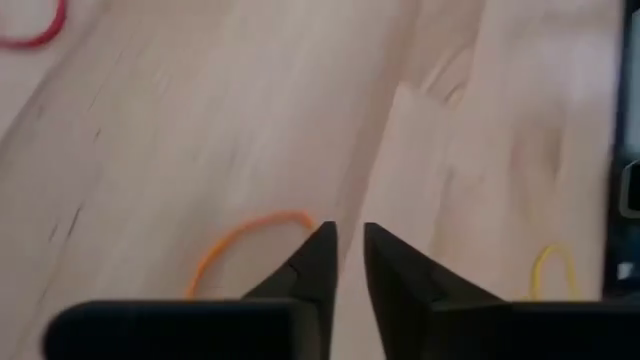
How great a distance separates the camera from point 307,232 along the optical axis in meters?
0.146

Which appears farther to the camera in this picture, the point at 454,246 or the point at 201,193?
the point at 454,246

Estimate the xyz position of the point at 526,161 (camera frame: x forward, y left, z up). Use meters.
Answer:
(0.209, -0.133, 0.014)

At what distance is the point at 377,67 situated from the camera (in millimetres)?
174

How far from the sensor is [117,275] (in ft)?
0.381

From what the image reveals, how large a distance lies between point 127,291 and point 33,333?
28mm

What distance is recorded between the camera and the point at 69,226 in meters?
0.113

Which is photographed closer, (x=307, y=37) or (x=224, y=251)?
(x=224, y=251)

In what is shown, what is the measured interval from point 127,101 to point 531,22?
0.268 metres

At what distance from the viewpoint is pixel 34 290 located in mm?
107

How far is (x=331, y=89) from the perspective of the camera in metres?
0.161

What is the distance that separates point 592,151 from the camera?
0.784 feet

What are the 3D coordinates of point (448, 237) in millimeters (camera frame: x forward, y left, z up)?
(175, -68, -30)

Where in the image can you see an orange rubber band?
(243,229)

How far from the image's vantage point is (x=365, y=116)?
167 millimetres

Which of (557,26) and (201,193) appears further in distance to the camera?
(557,26)

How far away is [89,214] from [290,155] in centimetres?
8.0

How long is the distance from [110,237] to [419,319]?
0.111 m
